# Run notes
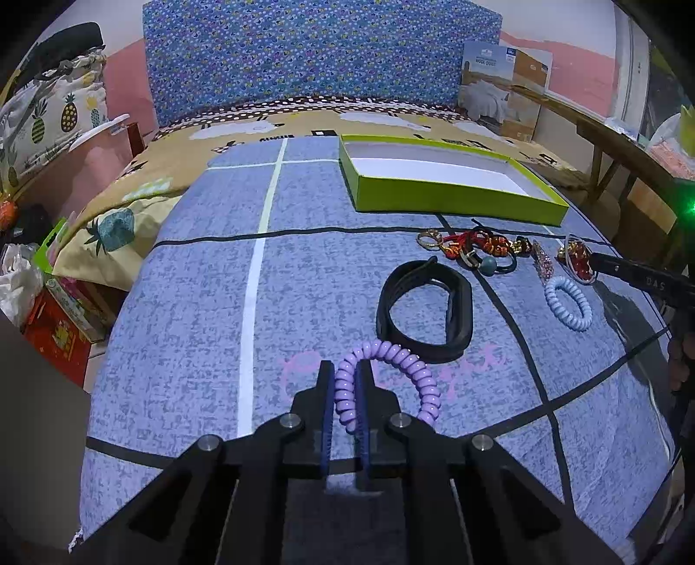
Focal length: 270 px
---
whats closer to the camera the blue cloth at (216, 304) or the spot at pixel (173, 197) It looks like the blue cloth at (216, 304) is nearer.
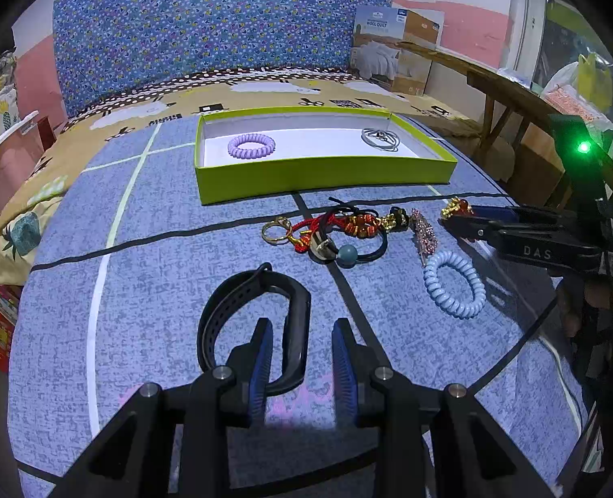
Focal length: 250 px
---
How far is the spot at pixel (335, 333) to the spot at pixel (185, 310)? Straight line: 0.081 m.
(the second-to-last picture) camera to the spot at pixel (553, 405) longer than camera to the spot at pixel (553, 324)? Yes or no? no
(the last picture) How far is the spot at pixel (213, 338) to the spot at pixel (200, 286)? About 0.035 m apart.
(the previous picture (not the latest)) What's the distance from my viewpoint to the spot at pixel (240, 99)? Approximately 0.975 m.
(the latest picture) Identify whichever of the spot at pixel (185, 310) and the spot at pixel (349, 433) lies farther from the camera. The farther one is the spot at pixel (185, 310).
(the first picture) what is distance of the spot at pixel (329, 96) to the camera Roughly 1.077 m from the viewpoint.
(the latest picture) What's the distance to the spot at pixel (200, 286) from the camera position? The spot at pixel (200, 286) sits about 0.134 m away.
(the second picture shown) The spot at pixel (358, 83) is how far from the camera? 1.062 m from the camera.
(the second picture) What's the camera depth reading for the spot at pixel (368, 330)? 0.125 m from the camera.
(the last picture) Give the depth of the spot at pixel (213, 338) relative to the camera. About 0.112 m from the camera.
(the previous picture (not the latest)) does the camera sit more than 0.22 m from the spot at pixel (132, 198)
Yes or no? yes
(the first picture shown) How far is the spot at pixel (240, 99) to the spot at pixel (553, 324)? Just about 1.458 m.
